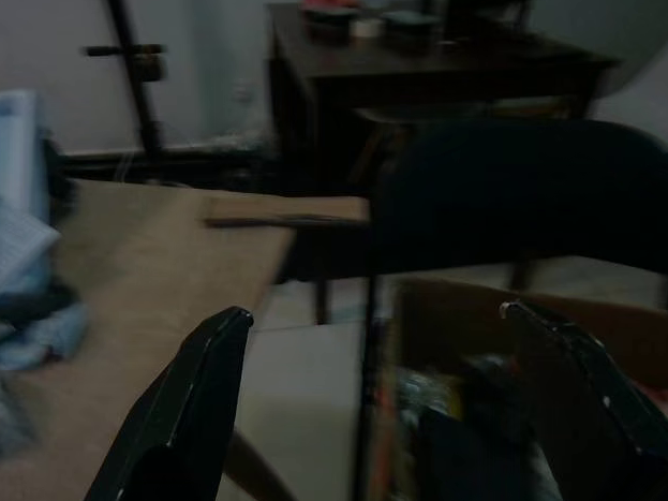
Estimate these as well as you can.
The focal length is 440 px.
Query: how far apart point (385, 65) and point (60, 196)
[metres] Reply in plain English.
Result: Approximately 0.673 m.
Query: farther from camera: point (485, 448) than point (631, 406)?
Result: yes
Query: From this vantage point, how far off is point (612, 368) in metres? Reply in plain English.
Result: About 0.075 m.
Query: Checking: how far is point (385, 65) from my camera right now in metres? Reply in plain English.
Result: It's roughly 0.876 m from the lens.
Query: Depth of point (351, 52) from the viewer in metres? Reply in plain English.
Result: Looks like 0.961 m.
Query: What's the camera depth reading for point (60, 196) in metres? Reply in plain English.
Result: Its depth is about 0.409 m.
Query: Estimate the camera's range to point (73, 471). [metres] Reply in plain English.
Result: Looks like 0.214 m.
